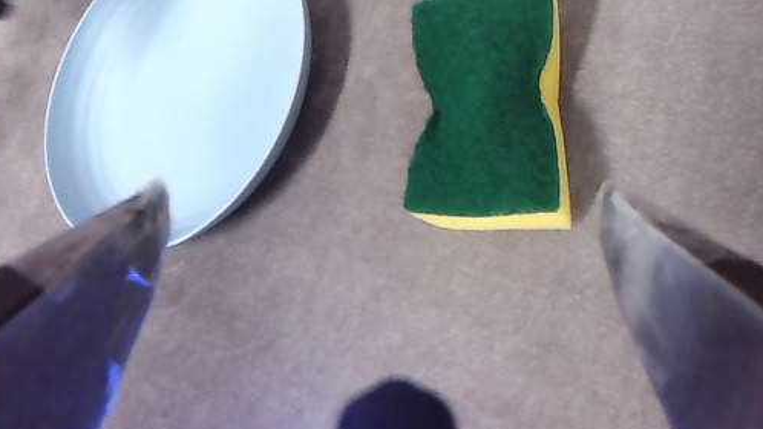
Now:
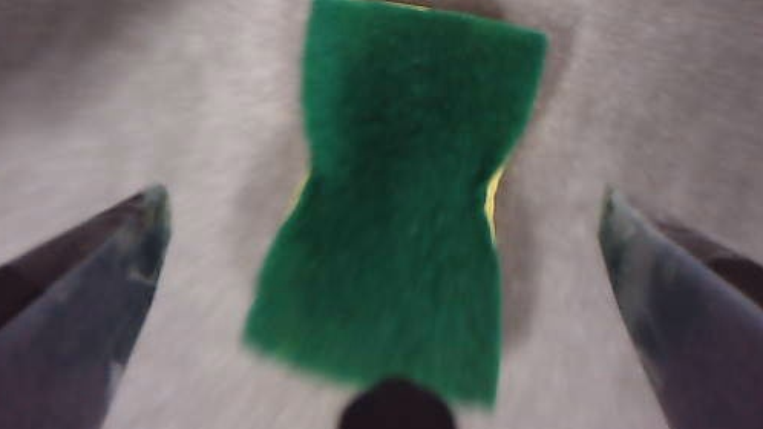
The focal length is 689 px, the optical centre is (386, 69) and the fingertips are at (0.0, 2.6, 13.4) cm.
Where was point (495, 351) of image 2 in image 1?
[552, 172]
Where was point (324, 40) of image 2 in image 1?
[418, 26]
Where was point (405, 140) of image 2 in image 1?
[472, 64]
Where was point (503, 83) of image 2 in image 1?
[527, 15]
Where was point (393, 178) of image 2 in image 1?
[470, 88]
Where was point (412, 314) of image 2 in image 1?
[497, 163]
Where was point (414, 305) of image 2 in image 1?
[497, 157]
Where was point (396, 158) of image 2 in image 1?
[469, 75]
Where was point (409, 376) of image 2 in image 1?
[500, 198]
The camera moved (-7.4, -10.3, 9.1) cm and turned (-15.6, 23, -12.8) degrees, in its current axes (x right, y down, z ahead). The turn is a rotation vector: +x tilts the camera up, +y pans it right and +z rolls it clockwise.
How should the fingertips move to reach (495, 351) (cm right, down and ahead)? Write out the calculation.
In image 1: (552, 172)
Lens distortion: small
Without the rotation = (552, 172) rotated by (15.6, -23, 12.8) degrees = (266, -15)
Disparity in y = -15 - 351 = -366 px
Pixels from centre = -15 - 69 = -84 px
Depth = (focal length × move down - pixels from centre × move ahead) / disparity = (689 × (-10.3) - (-84) × 9.1) / (-366) = (-7096.7 - (-764.4)) / (-366) = -6332.3 / (-366) = 17.3 cm
Right of the camera = (x - centre x) × depth / focal length = (495 - 386) × 17.3 / 689 = 2.7 cm
Down from the camera = (y - centre y) × depth / focal length = (351 - 69) × 17.3 / 689 = 7.1 cm
From the fingertips = (right, down, depth) - fingertips = (2.7, 7.1, 17.3) - (0.0, 2.6, 13.4) = (2.7, 4.5, 3.9) cm
Between the fingers? no
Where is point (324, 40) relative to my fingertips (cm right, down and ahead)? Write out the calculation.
In image 1: (418, 26)
Lens distortion: small
Without the rotation = (418, 26) rotated by (15.6, -23, 12.8) degrees = (158, -205)
Disparity in y = -205 - 40 = -245 px
Pixels from centre = -205 - 69 = -274 px
Depth = (focal length × move down - pixels from centre × move ahead) / disparity = (689 × (-10.3) - (-274) × 9.1) / (-245) = (-7096.7 - (-2493.4)) / (-245) = -4603.3 / (-245) = 18.8 cm
Right of the camera = (x - centre x) × depth / focal length = (324 - 386) × 18.8 / 689 = -1.7 cm
Down from the camera = (y - centre y) × depth / focal length = (40 - 69) × 18.8 / 689 = -0.8 cm
From the fingertips = (right, down, depth) - fingertips = (-1.7, -0.8, 18.8) - (0.0, 2.6, 13.4) = (-1.7, -3.4, 5.4) cm
Between the fingers? no
